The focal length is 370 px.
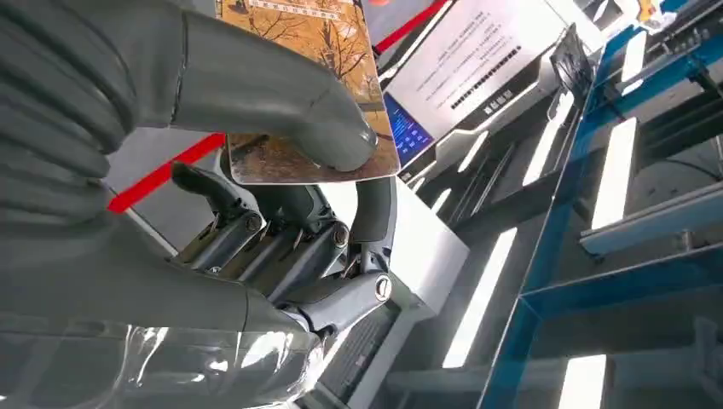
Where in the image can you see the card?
(286, 158)

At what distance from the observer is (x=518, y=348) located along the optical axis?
2162 mm

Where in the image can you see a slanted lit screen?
(477,60)

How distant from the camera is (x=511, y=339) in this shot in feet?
7.163
